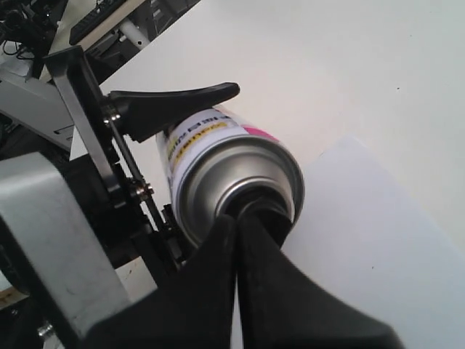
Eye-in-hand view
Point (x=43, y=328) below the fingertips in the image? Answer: yes
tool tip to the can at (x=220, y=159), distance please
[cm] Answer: roughly 4.9 centimeters
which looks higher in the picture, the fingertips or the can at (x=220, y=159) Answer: the can at (x=220, y=159)
